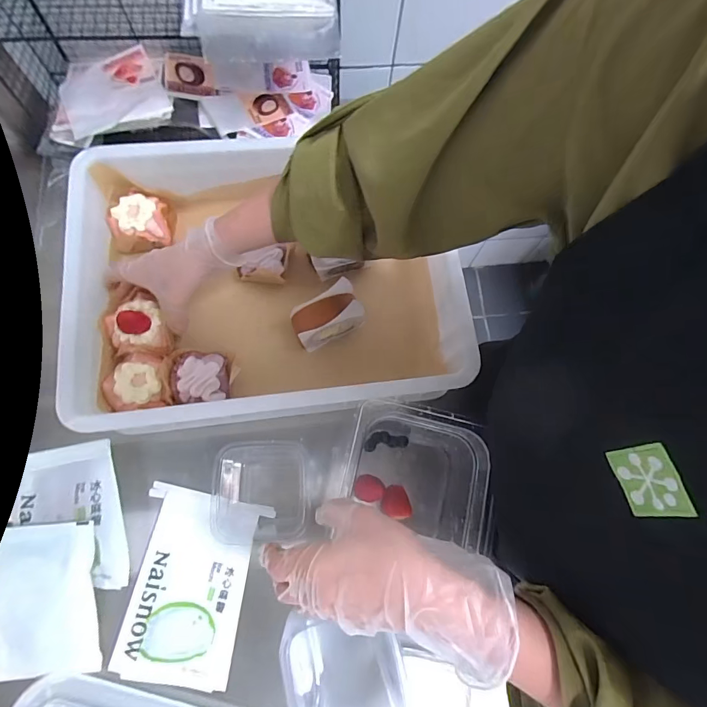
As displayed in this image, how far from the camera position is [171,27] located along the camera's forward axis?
594 mm

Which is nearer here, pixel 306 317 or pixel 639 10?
pixel 639 10

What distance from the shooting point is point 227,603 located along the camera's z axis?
43.6 cm

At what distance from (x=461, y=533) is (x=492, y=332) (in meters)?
1.056

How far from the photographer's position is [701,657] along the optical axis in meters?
0.199

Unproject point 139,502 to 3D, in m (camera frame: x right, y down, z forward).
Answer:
(-0.241, 0.168, 0.449)

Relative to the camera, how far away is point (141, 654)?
0.417m

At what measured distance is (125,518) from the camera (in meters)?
0.439

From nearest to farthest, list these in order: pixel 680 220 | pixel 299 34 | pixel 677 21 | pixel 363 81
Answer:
pixel 677 21 → pixel 680 220 → pixel 299 34 → pixel 363 81

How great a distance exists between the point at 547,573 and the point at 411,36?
763mm

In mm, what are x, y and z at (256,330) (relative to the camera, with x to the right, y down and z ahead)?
(-122, -29, 502)

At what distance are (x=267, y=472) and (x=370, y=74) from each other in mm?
680

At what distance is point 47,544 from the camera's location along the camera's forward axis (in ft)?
1.322

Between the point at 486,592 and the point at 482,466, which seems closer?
the point at 486,592

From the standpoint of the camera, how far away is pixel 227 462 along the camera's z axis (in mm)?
471

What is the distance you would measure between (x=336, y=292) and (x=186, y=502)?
0.300 meters

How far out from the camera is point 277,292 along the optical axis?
0.507m

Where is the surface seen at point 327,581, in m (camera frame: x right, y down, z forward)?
(-0.018, 0.151, 0.263)

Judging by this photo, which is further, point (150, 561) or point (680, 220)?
point (150, 561)

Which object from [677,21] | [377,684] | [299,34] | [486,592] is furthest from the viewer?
[299,34]

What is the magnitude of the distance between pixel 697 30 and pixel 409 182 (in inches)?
6.31

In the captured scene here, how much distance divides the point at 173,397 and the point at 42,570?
20.8cm

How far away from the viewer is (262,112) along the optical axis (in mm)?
594
